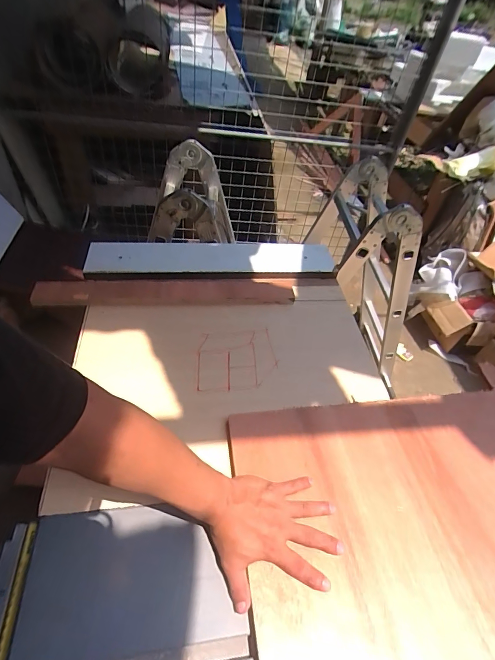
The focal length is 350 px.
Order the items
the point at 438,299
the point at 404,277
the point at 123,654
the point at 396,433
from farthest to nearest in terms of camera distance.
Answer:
the point at 438,299 > the point at 404,277 > the point at 396,433 > the point at 123,654

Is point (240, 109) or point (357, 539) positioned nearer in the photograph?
point (357, 539)

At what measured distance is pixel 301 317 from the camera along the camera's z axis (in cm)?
77.3

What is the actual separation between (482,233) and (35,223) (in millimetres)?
2619

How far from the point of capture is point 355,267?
117.4 centimetres

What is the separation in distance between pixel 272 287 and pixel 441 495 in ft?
1.66

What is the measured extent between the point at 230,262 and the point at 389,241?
2031 millimetres

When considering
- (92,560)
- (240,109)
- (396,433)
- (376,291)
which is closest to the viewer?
(92,560)

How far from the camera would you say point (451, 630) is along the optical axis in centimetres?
41.3

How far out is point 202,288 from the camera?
0.80 m

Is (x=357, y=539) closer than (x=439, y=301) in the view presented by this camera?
Yes

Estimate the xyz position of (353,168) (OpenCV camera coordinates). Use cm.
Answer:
(42.2, -64.1, 138.6)

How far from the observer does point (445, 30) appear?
1.32m

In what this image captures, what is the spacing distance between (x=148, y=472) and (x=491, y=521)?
1.619 feet

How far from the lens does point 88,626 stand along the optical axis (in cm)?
40.4

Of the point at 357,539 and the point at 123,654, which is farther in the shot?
the point at 357,539

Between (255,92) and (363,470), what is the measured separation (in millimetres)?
1882

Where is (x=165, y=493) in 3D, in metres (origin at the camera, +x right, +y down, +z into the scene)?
(-0.091, 0.181, 0.388)

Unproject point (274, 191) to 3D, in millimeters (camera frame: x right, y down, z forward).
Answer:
(133, -691, 1747)

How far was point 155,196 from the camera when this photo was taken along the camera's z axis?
200.1 cm

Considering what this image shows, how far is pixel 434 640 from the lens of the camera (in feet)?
1.33

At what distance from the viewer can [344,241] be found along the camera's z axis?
194.9 cm

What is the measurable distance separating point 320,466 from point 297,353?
0.23 meters
